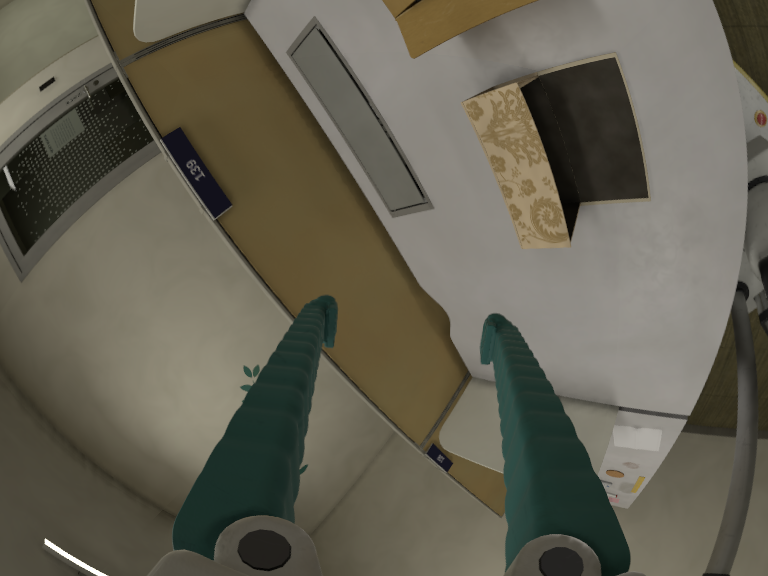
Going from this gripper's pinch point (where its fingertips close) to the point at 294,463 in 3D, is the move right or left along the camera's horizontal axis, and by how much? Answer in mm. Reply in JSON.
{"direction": "left", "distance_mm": 54}

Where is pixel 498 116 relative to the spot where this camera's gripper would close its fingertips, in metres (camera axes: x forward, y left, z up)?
(0.001, -0.111, 0.245)

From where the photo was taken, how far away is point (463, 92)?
0.410m

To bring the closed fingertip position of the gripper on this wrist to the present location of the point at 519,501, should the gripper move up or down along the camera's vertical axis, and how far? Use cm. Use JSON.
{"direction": "down", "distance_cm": 2.6}

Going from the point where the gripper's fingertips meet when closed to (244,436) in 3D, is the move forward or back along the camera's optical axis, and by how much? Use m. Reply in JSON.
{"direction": "back", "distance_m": 0.226}

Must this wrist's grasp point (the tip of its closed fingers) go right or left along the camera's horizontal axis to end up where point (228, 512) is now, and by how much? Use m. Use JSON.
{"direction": "left", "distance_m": 0.058}

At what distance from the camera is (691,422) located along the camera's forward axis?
1.208 m

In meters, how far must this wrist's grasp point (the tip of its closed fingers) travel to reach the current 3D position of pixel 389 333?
0.565

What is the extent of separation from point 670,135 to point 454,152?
14.98 inches

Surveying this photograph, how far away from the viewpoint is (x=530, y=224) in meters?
0.380

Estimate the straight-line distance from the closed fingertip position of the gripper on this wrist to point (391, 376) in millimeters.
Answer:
609

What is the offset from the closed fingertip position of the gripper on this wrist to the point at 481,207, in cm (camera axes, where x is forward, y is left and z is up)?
(26.2, -16.8, 20.1)

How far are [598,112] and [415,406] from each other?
928mm

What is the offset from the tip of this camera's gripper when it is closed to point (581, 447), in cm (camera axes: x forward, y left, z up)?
(-22.5, -3.9, -1.2)

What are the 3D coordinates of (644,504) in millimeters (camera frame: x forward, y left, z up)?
(1086, -1764, -1466)

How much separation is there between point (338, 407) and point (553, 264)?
2.344 m

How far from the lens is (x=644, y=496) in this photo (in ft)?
3.706

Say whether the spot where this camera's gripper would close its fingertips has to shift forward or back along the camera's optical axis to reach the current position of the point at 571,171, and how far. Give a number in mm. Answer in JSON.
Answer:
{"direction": "forward", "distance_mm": 89}

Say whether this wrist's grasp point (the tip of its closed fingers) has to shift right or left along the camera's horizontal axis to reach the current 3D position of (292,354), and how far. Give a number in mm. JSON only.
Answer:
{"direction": "left", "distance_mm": 72}

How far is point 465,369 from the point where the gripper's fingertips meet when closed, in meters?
0.909
